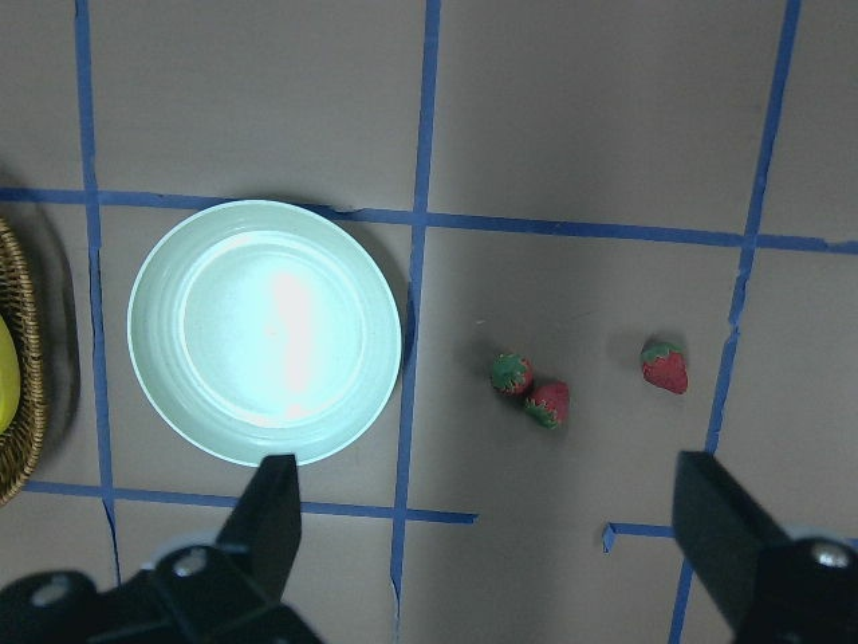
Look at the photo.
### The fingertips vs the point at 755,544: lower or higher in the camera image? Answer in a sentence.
In the camera image, the fingertips appear higher than the point at 755,544.

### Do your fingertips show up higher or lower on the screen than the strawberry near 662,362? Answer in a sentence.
The fingertips are lower in the photo.

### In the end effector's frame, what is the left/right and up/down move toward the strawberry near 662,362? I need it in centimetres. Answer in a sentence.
Go 13.9 cm to the right and 5.0 cm down.

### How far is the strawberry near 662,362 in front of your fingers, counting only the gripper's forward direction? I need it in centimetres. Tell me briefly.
28.2 cm.

